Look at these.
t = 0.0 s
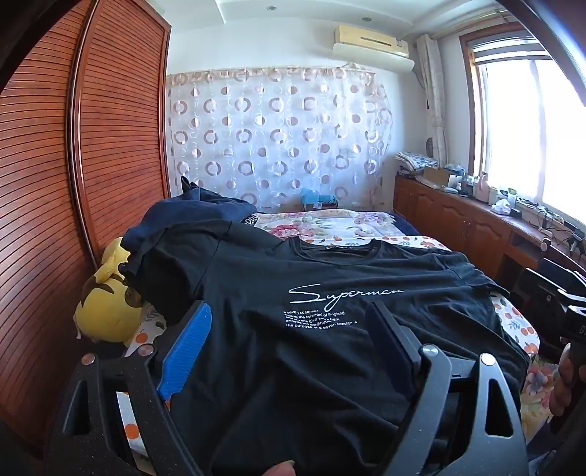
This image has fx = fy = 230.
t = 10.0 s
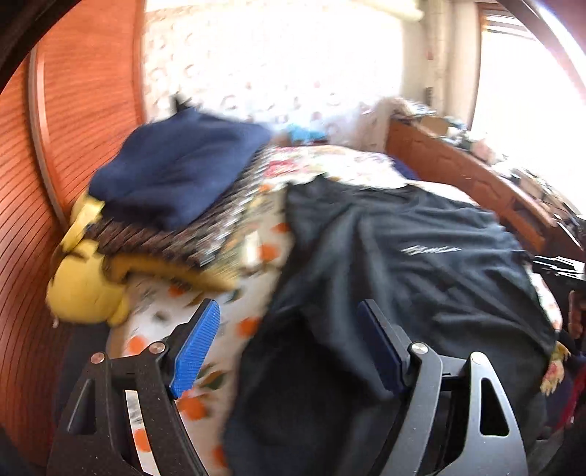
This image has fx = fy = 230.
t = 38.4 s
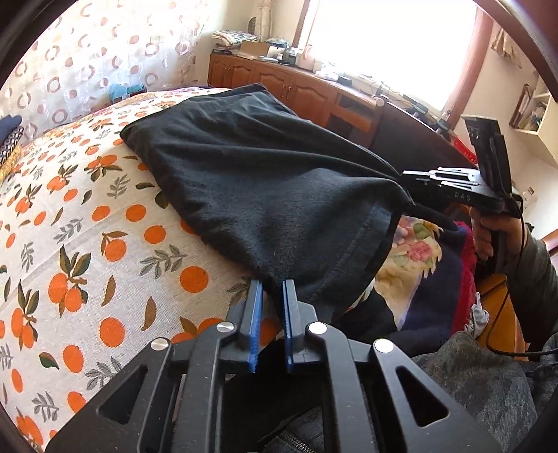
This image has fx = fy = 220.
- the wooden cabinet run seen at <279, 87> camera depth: 125 cm
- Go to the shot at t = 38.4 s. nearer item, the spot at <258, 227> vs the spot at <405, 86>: The spot at <258, 227>
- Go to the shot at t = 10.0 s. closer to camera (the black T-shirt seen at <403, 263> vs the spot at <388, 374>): The spot at <388, 374>
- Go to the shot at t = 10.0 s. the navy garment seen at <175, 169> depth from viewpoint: 19 cm
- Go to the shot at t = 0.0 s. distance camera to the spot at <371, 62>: 149 cm
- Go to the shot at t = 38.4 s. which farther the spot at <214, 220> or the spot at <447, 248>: The spot at <447, 248>
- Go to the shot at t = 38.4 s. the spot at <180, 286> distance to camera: 13 cm
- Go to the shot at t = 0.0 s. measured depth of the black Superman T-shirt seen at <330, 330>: 26 cm
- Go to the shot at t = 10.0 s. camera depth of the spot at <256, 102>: 160 cm
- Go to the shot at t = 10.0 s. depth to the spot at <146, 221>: 17 cm
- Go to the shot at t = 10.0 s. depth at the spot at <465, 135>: 121 cm
